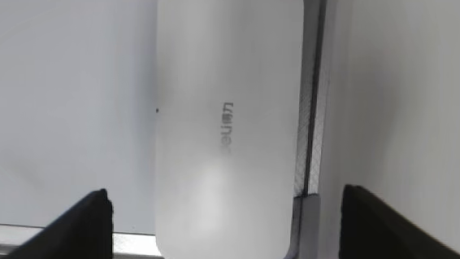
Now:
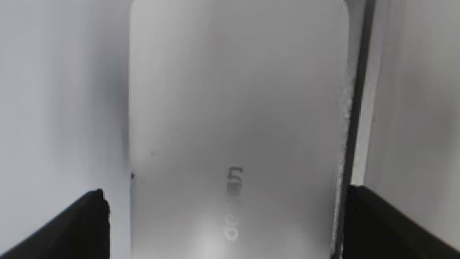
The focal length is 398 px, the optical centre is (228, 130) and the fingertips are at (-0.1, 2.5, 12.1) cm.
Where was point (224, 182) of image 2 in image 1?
[220, 114]
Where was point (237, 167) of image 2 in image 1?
[229, 102]
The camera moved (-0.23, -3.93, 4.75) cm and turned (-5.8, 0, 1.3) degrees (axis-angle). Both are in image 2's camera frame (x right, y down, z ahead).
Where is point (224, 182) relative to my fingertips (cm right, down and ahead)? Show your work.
Match in image 1: (220, 114)
Lens distortion: small
With the camera's turn undone = (220, 114) rotated by (5.8, 0, -1.3) degrees = (219, 74)
Shift in y = 74 − 182 = -108 px
Pixels from centre = 74 − 130 = -56 px
Depth = (focal length × move down − pixels from centre × move ahead) / shift = (398 × (-3.93) − (-56) × 4.75) / (-108) = (-1564.14 − (-266)) / (-108) = -1298.14 / (-108) = 12.0 cm
Right of the camera = (x − centre x) × depth / focal length = (224 − 228) × 12.0 / 398 = -0.1 cm
Down from the camera = (y − centre y) × depth / focal length = (182 − 130) × 12.0 / 398 = 1.6 cm
From the fingertips = (right, down, depth) − fingertips = (-0.1, 1.6, 12.0) − (-0.1, 2.5, 12.1) = (0.0, -0.9, -0.1) cm
Between the fingers? yes
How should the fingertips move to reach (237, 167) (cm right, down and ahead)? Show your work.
Match in image 1: (229, 102)
Lens distortion: small
With the camera's turn undone = (229, 102) rotated by (5.8, 0, -1.3) degrees = (228, 61)
Shift in y = 61 − 167 = -106 px
Pixels from centre = 61 − 130 = -69 px
Depth = (focal length × move down − pixels from centre × move ahead) / shift = (398 × (-3.93) − (-69) × 4.75) / (-106) = (-1564.14 − (-327.75)) / (-106) = -1236.39 / (-106) = 11.7 cm
Right of the camera = (x − centre x) × depth / focal length = (237 − 228) × 11.7 / 398 = 0.3 cm
Down from the camera = (y − centre y) × depth / focal length = (167 − 130) × 11.7 / 398 = 1.1 cm
From the fingertips = (right, down, depth) − fingertips = (0.3, 1.1, 11.7) − (-0.1, 2.5, 12.1) = (0.4, -1.4, -0.4) cm
Between the fingers? maybe
